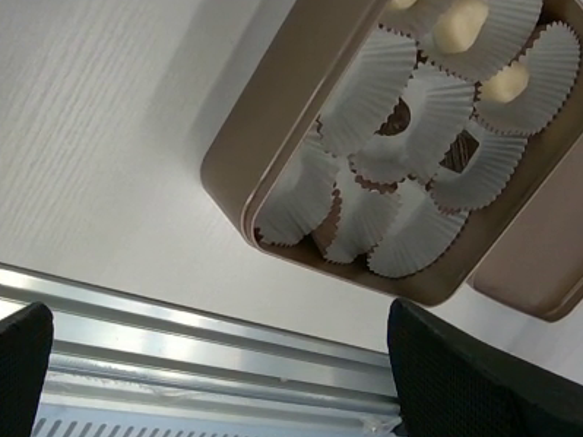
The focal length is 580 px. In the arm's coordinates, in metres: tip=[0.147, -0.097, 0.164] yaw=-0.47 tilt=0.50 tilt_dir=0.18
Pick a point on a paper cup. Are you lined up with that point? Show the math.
Paper cup: pixel (421, 234)
Where the gripper would land: (81, 109)
Offset right in the picture ≈ 0.211 m
Offset up in the picture ≈ -0.115 m
Picture right, in the arm's axes = (cos(yaw), sin(yaw)) = (cos(-0.47), sin(-0.47)) = (0.892, -0.453)
Picture up, in the arm's axes = (-sin(yaw), cos(yaw)) = (0.453, 0.892)
Move = offset right × picture right + offset up × picture up = 0.211 × (0.892, -0.453) + (-0.115) × (0.453, 0.892) = (0.136, -0.198) m
New position = tip + move = (0.147, -0.097) + (0.136, -0.198) = (0.283, -0.295) m
Length of the move = √(0.136² + (-0.198)²) = 0.240 m
Lined up (within 0.02 m)? 0.240 ≥ 0.02, so no
